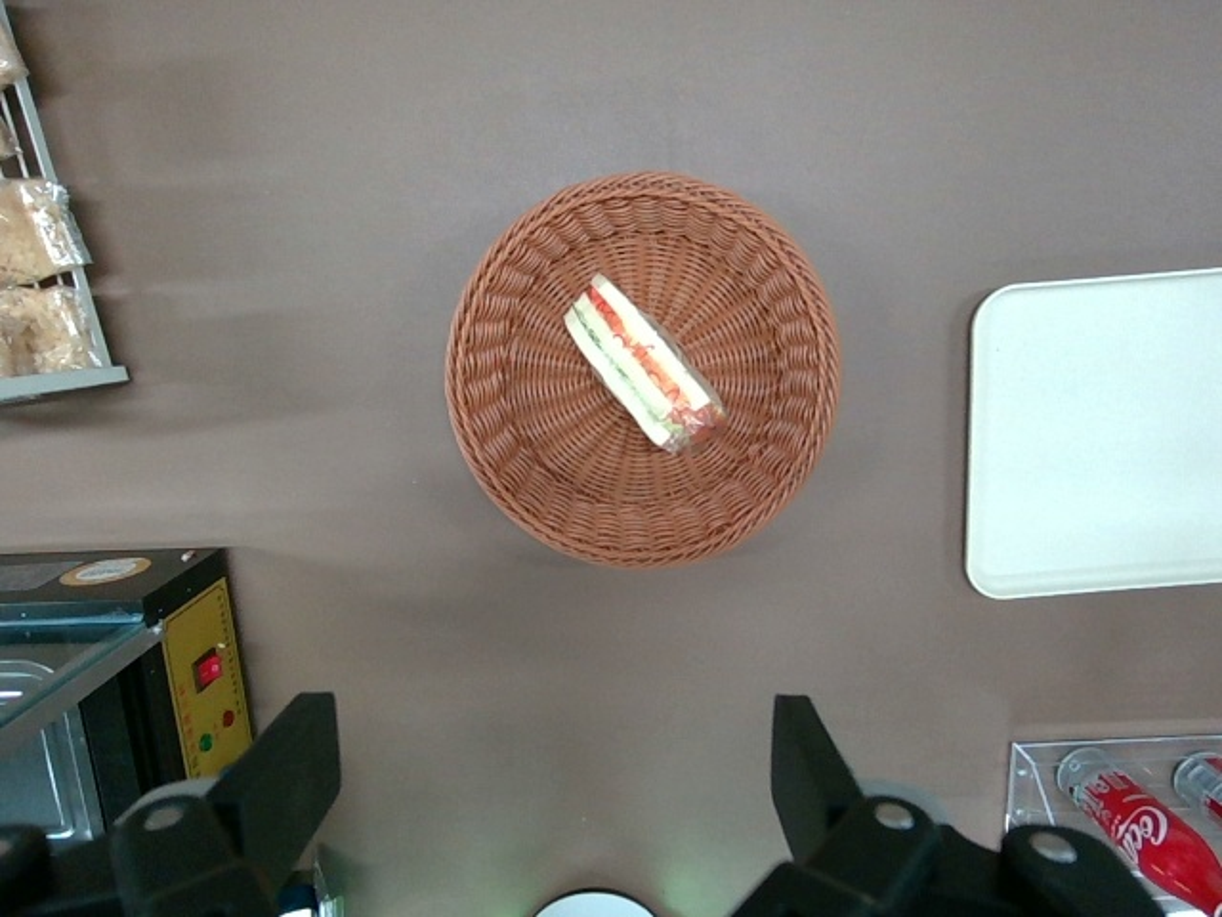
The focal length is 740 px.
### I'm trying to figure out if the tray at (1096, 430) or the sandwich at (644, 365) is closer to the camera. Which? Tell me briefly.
Looks like the sandwich.

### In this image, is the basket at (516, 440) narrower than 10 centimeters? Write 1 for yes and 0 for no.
0

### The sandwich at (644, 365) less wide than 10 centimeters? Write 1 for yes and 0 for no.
1

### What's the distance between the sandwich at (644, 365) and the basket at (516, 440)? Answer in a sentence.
I'd say 15 centimeters.

